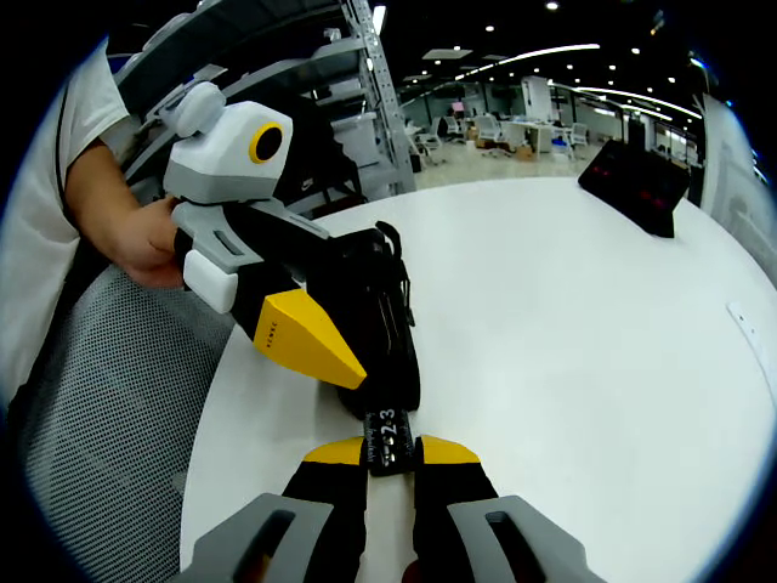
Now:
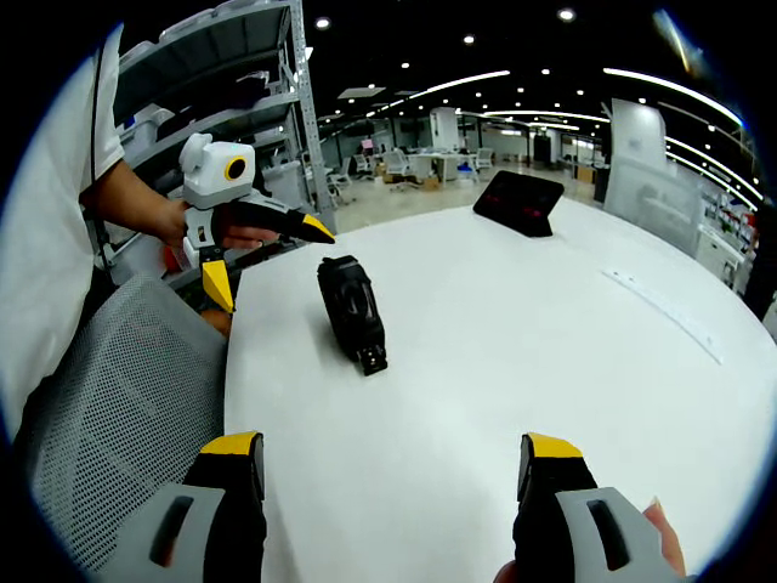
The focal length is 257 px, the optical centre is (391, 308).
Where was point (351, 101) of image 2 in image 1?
[437, 62]
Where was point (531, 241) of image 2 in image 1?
[650, 238]
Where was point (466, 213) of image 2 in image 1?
[570, 185]
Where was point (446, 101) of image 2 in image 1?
[537, 70]
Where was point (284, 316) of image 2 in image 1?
hidden
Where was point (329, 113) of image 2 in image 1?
[416, 73]
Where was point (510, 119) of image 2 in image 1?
[603, 98]
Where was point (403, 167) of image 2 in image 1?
[496, 132]
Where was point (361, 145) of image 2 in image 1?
[451, 107]
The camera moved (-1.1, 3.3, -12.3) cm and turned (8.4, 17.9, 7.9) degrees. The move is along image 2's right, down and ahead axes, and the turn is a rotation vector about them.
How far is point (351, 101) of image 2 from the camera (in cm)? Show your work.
Same point in image 1: (437, 62)
Lens distortion: too large to triangulate
Depth by eye ≈ 436.9 cm
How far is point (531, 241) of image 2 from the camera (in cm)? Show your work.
Same point in image 1: (650, 238)
Lens distortion: too large to triangulate
Depth by eye ≈ 44.2 cm
